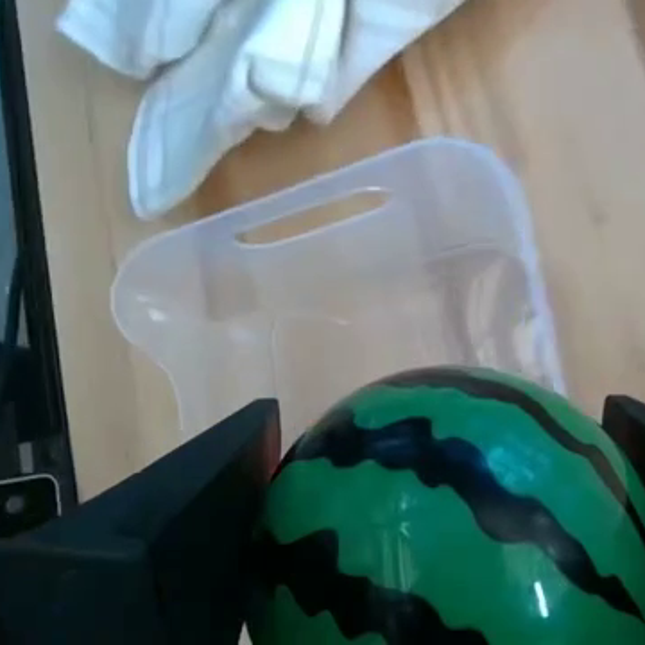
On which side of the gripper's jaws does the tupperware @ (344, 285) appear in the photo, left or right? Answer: Left
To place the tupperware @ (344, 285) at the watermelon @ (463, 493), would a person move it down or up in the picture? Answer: Down
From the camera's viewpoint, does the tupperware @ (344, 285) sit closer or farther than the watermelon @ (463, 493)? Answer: Farther
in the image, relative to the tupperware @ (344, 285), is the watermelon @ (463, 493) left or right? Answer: Right
